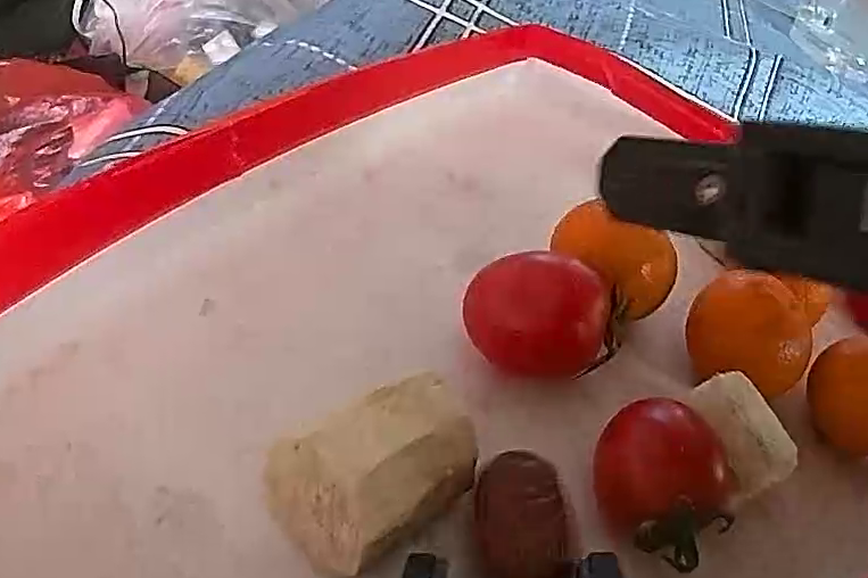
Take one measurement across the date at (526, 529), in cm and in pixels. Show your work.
Real span ≈ 2.0 cm
Opposite edges: (472, 544), (572, 518)
Span in pixels = √((572 − 472)² + (544 − 518)²) = 103 px
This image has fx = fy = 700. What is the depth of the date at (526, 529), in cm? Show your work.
Depth = focal length × real span / span in pixels = 700 × 2.0 / 103 = 13.6 cm
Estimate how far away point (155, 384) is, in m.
0.140
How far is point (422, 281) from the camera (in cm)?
18.5
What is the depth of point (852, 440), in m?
0.176
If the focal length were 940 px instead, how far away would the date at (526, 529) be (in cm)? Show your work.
Depth = focal length × real span / span in pixels = 940 × 2.0 / 103 = 18.3 cm
